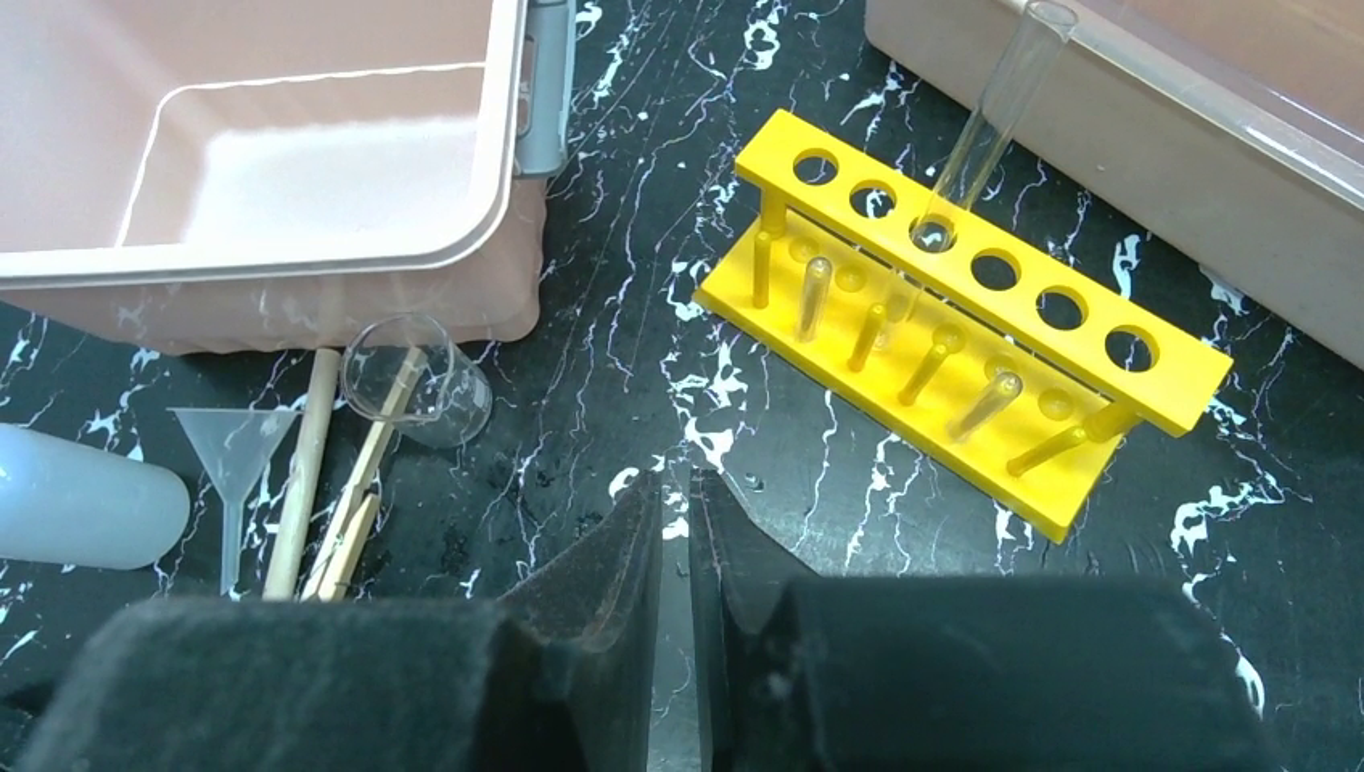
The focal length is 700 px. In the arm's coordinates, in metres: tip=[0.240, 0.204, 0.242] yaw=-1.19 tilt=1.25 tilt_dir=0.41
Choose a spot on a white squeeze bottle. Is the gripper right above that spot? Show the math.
White squeeze bottle: pixel (92, 505)
Spot straight below the gripper: (713, 585)
Offset right in the image ≈ -0.298 m
Offset up in the image ≈ 0.038 m
Image right, in the arm's axes = (cos(yaw), sin(yaw)) = (cos(-1.19), sin(-1.19)) = (0.372, -0.928)
Image up, in the arm's axes = (-sin(yaw), cos(yaw)) = (0.928, 0.372)
Move = offset right × image right + offset up × image up = -0.298 × (0.372, -0.928) + 0.038 × (0.928, 0.372) = (-0.076, 0.291) m
Target = tip + move = (0.240, 0.204) + (-0.076, 0.291) = (0.164, 0.495) m
Length of the move = √((-0.076)² + 0.291²) = 0.301 m
Lined up (within 0.02 m)? 0.301 ≥ 0.02, so no
